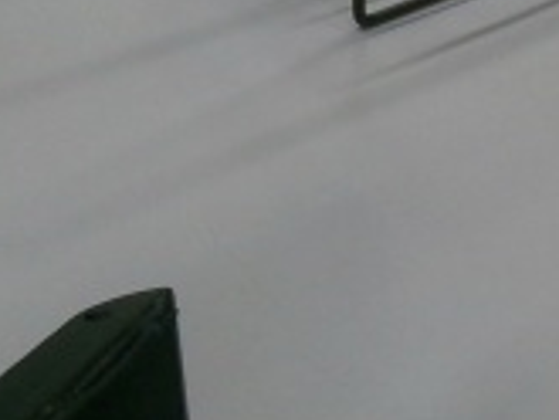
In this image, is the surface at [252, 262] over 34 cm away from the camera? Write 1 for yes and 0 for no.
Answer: 0
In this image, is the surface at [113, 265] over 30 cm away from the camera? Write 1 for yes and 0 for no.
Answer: 0
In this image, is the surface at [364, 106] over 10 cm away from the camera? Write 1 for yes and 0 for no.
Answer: 1
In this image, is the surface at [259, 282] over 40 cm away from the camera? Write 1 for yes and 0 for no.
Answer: 0
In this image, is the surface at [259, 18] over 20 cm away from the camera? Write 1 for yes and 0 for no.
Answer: 1
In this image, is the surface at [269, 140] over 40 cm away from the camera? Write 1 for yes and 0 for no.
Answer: 0
